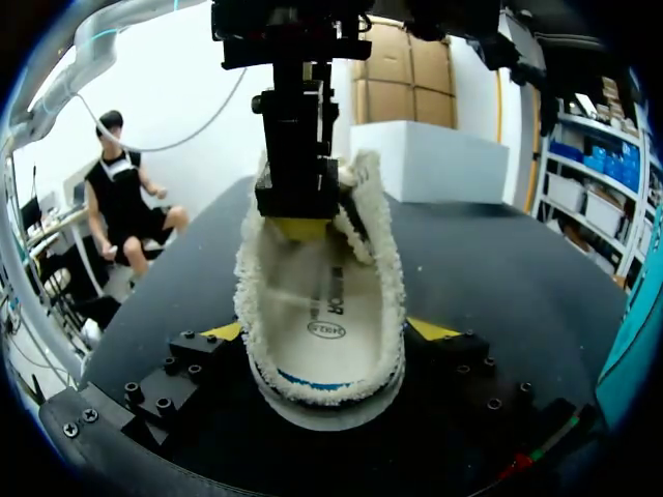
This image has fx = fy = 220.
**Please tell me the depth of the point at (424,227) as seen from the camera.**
I'd say 27.3 cm.

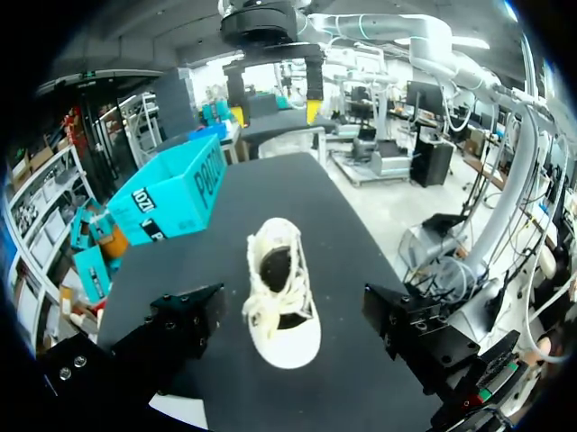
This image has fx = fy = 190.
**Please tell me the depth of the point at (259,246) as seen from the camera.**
I'd say 33.0 cm.

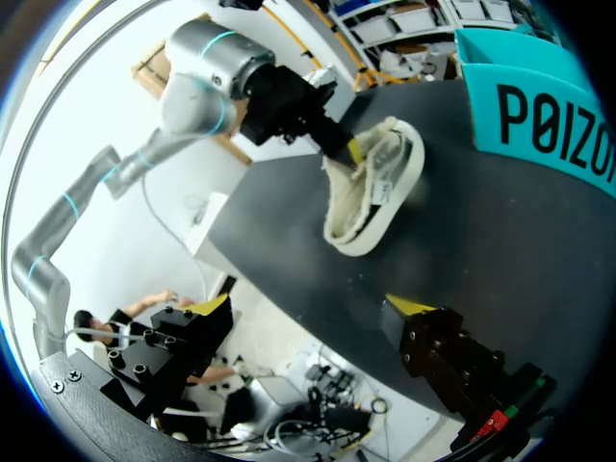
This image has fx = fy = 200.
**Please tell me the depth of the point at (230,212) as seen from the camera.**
I'd say 68.1 cm.

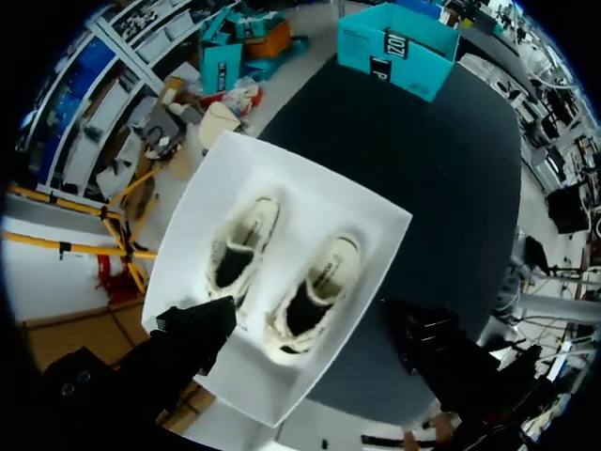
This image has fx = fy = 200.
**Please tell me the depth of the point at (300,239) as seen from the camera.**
I'd say 36.1 cm.

